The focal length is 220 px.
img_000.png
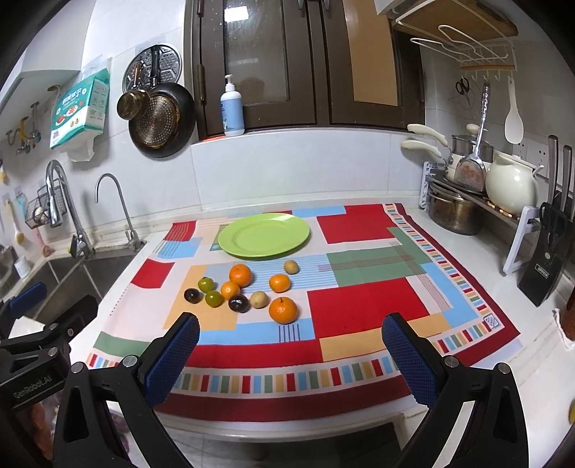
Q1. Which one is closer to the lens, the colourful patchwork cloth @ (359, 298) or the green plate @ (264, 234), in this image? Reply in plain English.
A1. That would be the colourful patchwork cloth.

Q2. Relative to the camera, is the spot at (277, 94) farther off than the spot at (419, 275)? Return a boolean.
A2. True

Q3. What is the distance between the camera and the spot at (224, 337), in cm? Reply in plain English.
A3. Approximately 29.1 centimeters.

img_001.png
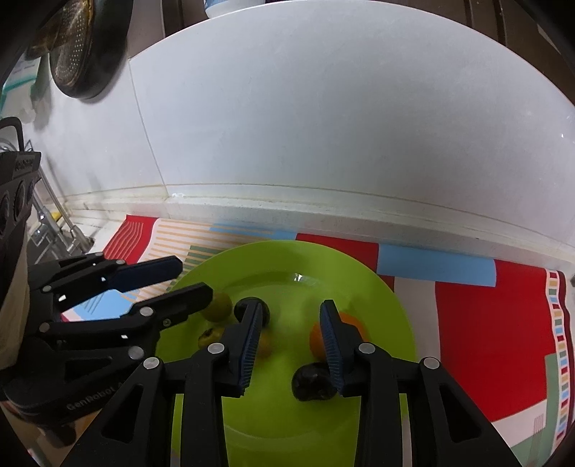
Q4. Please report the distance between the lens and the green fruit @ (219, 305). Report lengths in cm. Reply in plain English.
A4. Around 17.0 centimeters.

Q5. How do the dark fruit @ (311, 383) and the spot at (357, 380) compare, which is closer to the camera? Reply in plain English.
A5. the spot at (357, 380)

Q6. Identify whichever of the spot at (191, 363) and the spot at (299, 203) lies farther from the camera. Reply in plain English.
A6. The spot at (299, 203) is the more distant one.

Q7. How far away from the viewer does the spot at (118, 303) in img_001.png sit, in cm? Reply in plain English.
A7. Its depth is about 20.0 centimeters.

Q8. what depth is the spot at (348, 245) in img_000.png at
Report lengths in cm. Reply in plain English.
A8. 48.9 centimeters.

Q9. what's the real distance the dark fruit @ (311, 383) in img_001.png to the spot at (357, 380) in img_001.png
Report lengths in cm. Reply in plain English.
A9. Estimated: 7.0 centimeters.

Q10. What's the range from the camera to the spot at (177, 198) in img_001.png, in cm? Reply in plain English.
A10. I'd say 26.4 centimeters.

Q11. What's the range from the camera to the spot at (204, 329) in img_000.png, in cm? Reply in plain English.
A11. The depth is 30.2 centimeters.

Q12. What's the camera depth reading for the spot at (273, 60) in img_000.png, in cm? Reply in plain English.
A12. I'd estimate 49.4 centimeters.

